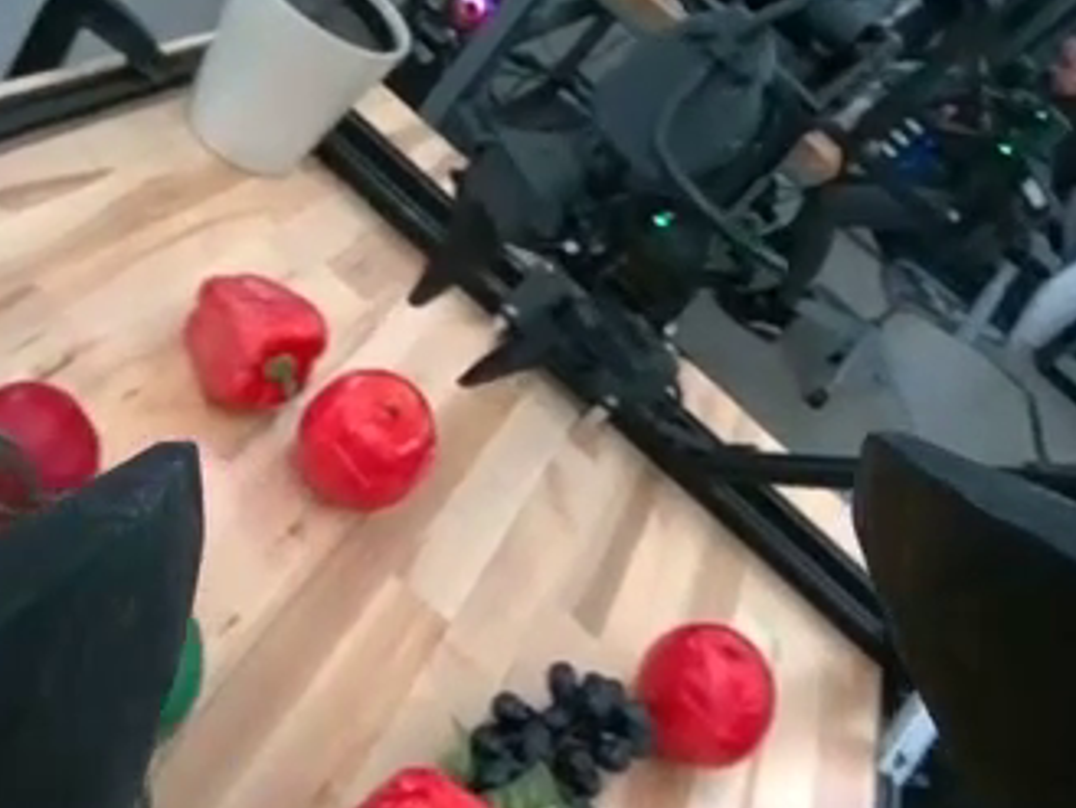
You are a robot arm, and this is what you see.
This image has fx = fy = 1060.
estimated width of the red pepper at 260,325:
78 millimeters.
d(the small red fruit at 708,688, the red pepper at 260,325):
325 millimeters.
